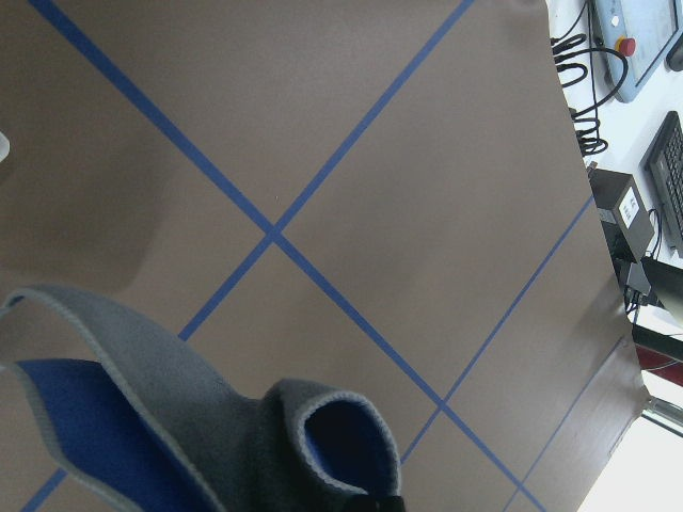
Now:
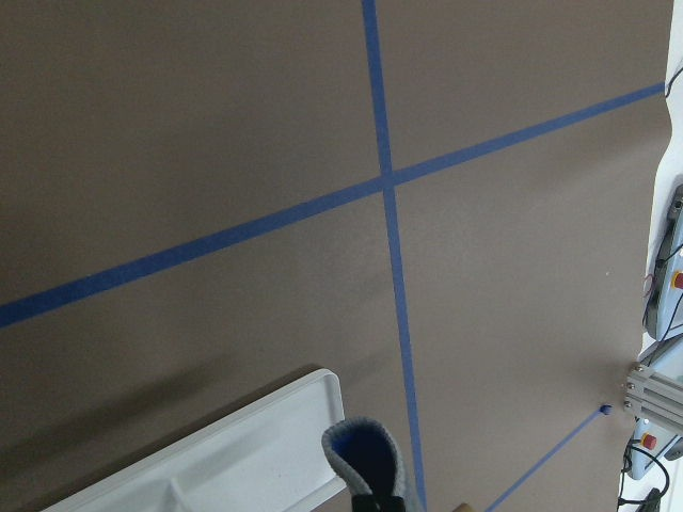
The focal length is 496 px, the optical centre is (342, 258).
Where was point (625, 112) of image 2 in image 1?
out of view
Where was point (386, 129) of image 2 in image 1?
out of view
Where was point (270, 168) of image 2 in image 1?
out of view
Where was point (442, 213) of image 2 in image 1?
out of view
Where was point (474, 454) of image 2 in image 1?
[326, 111]
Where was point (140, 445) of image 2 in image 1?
out of view
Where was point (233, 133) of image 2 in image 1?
out of view
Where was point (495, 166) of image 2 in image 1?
out of view
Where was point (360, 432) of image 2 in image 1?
moved
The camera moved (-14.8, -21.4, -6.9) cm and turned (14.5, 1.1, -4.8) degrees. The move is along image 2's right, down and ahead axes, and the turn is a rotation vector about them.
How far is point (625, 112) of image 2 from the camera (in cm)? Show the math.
Match in image 1: out of view, so can't triangulate
Depth: about 50.4 cm
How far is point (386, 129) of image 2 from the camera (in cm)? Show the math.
Match in image 1: out of view, so can't triangulate
Depth: about 33.0 cm
